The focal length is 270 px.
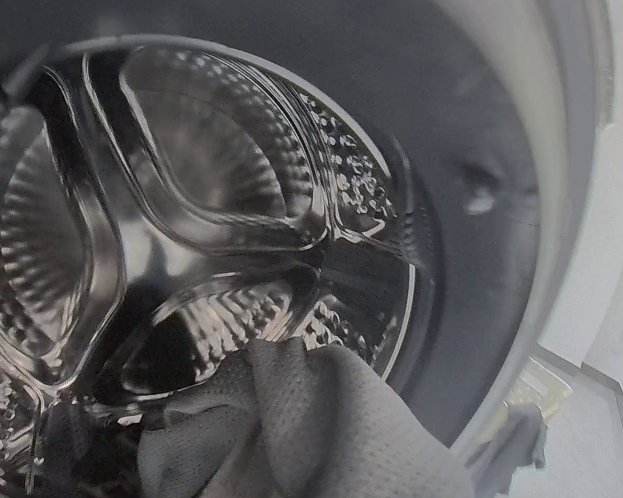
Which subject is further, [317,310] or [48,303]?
[317,310]

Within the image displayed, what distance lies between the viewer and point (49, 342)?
22.4 centimetres

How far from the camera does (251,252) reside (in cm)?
35.1

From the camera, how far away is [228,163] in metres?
0.311

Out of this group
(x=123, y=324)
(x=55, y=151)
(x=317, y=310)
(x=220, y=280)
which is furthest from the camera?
(x=317, y=310)

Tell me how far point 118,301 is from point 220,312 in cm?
13.4

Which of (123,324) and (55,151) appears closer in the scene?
(55,151)

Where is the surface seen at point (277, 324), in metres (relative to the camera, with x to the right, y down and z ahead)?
(-0.054, 0.120, 0.420)

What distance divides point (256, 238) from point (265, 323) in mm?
138

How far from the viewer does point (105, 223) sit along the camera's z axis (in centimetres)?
23.5

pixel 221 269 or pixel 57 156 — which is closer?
pixel 57 156

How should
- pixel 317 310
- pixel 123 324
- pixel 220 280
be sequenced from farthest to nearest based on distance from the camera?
pixel 317 310, pixel 220 280, pixel 123 324

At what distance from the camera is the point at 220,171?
30.7 centimetres

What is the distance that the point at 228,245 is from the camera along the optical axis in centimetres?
32.7

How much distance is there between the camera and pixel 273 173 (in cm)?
35.0

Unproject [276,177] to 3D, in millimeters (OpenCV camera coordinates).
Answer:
(-47, -96, 355)

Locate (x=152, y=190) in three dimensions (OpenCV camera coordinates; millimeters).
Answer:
(-169, -64, 260)

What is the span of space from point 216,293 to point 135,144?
0.666 ft

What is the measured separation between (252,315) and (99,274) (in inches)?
8.47

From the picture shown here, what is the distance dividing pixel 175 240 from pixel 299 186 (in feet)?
0.589

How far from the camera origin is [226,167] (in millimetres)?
311

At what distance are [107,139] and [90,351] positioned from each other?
245 millimetres

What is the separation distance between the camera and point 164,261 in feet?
0.921
